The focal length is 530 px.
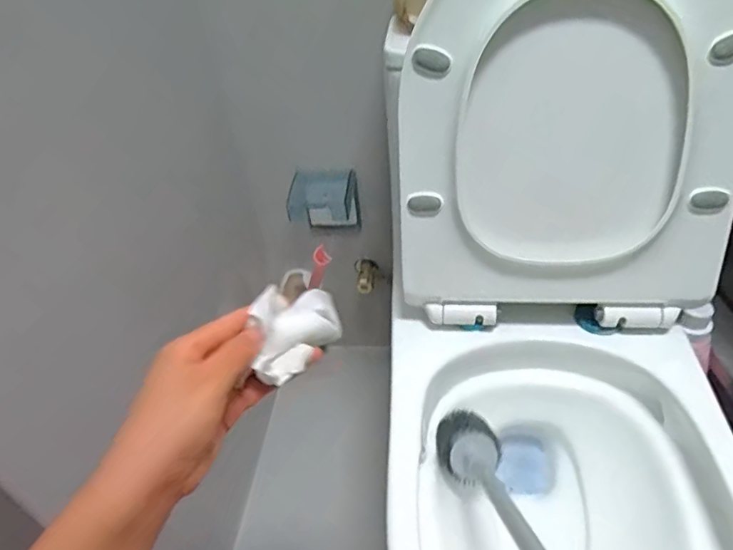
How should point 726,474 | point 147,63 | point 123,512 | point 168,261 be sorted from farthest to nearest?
point 168,261 > point 726,474 > point 147,63 > point 123,512

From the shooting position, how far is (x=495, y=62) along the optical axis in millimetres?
544

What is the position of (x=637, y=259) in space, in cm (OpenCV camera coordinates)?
(31.2, -1.8, 61.1)

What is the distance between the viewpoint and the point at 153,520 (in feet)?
0.97

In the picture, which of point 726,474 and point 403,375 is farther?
point 403,375

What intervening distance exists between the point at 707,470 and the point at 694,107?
1.219 ft

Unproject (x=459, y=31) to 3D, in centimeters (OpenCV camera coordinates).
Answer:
(9.5, -24.8, 54.0)

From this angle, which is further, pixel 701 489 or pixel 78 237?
pixel 701 489

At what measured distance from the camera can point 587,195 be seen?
0.60m

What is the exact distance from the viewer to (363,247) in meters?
1.02

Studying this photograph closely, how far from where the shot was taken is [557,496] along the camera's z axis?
717mm

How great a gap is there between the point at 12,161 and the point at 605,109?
54.3 cm

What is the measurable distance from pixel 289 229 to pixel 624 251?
0.55 metres

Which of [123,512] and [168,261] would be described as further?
[168,261]

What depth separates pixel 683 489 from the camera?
22.61 inches

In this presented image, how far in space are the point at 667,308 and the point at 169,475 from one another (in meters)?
0.59

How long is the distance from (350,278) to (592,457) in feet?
1.72

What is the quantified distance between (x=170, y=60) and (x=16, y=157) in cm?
18.5

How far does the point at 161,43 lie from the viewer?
0.48 meters

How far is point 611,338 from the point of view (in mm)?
657

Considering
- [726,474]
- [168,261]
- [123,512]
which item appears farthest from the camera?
[168,261]

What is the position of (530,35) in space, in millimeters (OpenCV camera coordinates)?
(165, -240, 531)

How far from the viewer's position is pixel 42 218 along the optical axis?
44.2 centimetres
